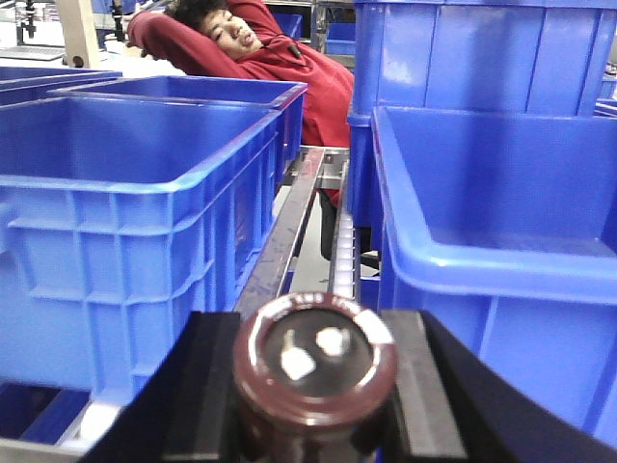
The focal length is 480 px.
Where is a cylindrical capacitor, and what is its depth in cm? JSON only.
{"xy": [315, 354], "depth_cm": 8.5}
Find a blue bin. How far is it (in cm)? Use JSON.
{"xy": [136, 219], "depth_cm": 29.7}
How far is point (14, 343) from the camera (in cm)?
32.9
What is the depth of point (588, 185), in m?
0.613
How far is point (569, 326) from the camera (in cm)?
22.1
